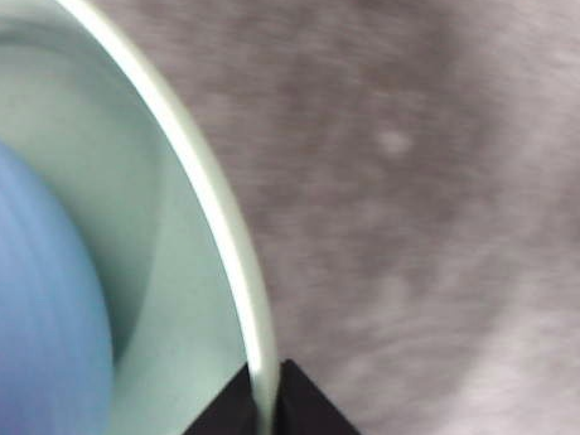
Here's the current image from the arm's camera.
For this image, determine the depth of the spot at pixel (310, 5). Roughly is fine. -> Roughly 7 in.
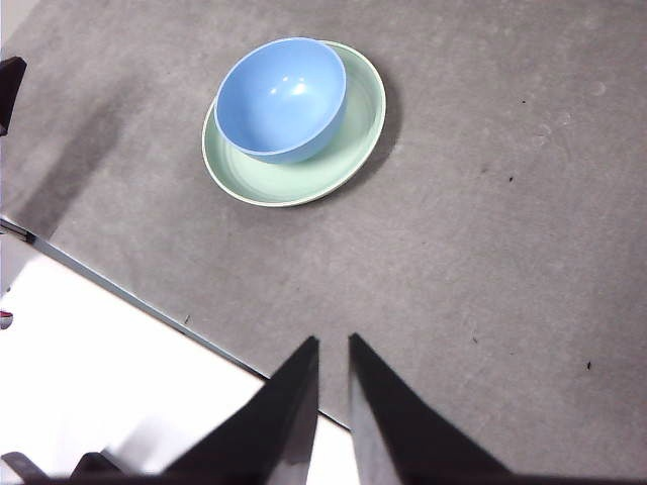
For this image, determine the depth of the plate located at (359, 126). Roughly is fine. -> Roughly 18 in.
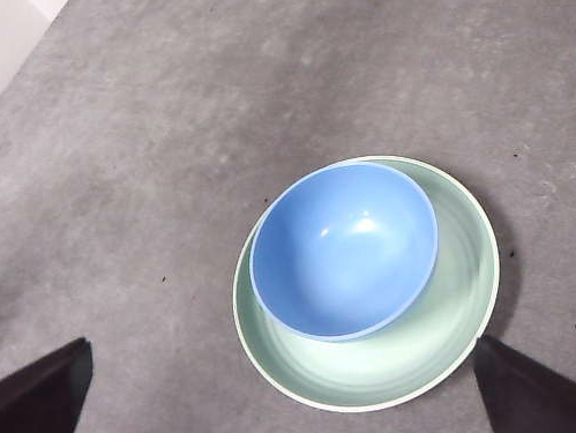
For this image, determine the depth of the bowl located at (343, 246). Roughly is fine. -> Roughly 16 in.
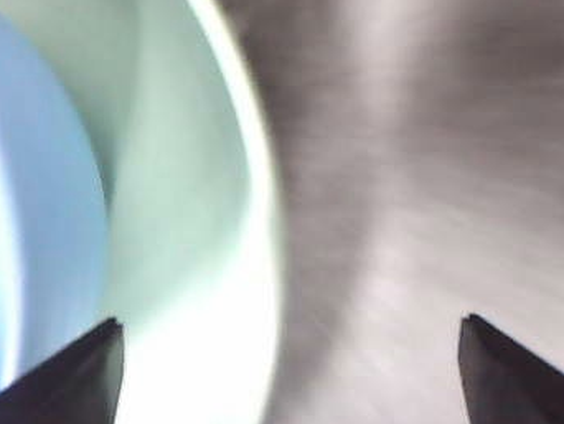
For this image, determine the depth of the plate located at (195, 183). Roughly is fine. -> Roughly 7 in.
